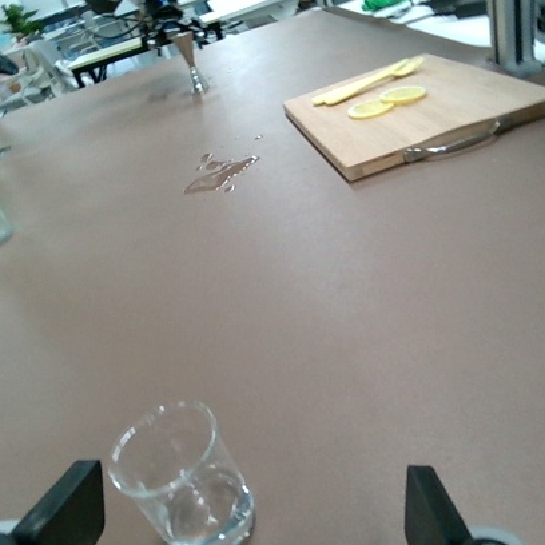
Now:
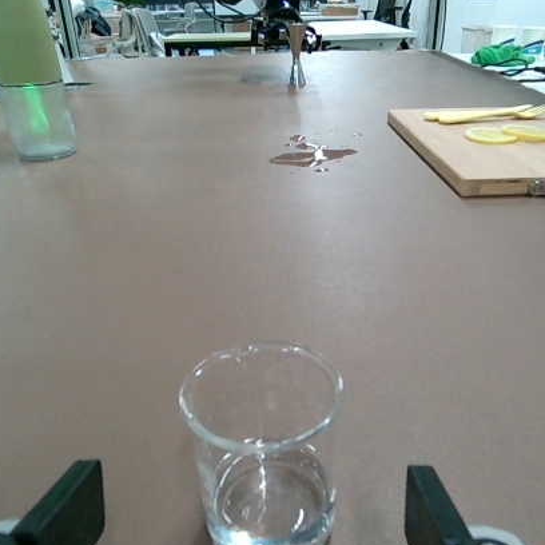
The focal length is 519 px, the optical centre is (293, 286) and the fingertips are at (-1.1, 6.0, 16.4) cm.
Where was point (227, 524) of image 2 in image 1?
[179, 538]
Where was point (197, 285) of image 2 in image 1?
[140, 341]
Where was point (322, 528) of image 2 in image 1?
[244, 512]
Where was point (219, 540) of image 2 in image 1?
out of view
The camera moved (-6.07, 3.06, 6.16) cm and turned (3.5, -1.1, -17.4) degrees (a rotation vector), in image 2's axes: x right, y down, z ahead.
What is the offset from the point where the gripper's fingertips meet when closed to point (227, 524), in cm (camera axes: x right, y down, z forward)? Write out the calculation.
In image 1: (179, 538)
Lens distortion: small
With the camera's turn undone = (179, 538) rotated by (-3.5, 1.1, 17.4) degrees = (109, 530)
Disparity in x = 109 − 227 = -118 px
Pixels from centre = 109 − 293 = -184 px
Depth = (focal length × move right − pixels from centre × move ahead) ÷ disparity = (519 × (-6.07) − (-184) × 6.16) ÷ (-118) = (-3150.33 − (-1133.44)) ÷ (-118) = -2016.89 ÷ (-118) = 17.1 cm
Right of the camera = (x − centre x) × depth ÷ focal length = (227 − 293) × 17.1 ÷ 519 = -2.2 cm
Down from the camera = (y − centre y) × depth ÷ focal length = (524 − 286) × 17.1 ÷ 519 = 7.8 cm
Offset = (right, down, depth) − fingertips = (-2.2, 7.8, 17.1) − (-1.1, 6.0, 16.4) = (-1.1, 1.8, 0.7) cm
Between the fingers? no
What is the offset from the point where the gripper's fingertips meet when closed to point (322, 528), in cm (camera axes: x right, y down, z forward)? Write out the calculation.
In image 1: (244, 512)
Lens distortion: small
With the camera's turn undone = (244, 512) rotated by (-3.5, 1.1, 17.4) degrees = (181, 525)
Disparity in x = 181 − 322 = -141 px
Pixels from centre = 181 − 293 = -112 px
Depth = (focal length × move right − pixels from centre × move ahead) ÷ disparity = (519 × (-6.07) − (-112) × 6.16) ÷ (-141) = (-3150.33 − (-689.92)) ÷ (-141) = -2460.41 ÷ (-141) = 17.4 cm
Right of the camera = (x − centre x) × depth ÷ focal length = (322 − 293) × 17.4 ÷ 519 = 1.0 cm
Down from the camera = (y − centre y) × depth ÷ focal length = (528 − 286) × 17.4 ÷ 519 = 8.1 cm
Offset = (right, down, depth) − fingertips = (1.0, 8.1, 17.4) − (-1.1, 6.0, 16.4) = (2.1, 2.1, 1.0) cm
Between the fingers? no
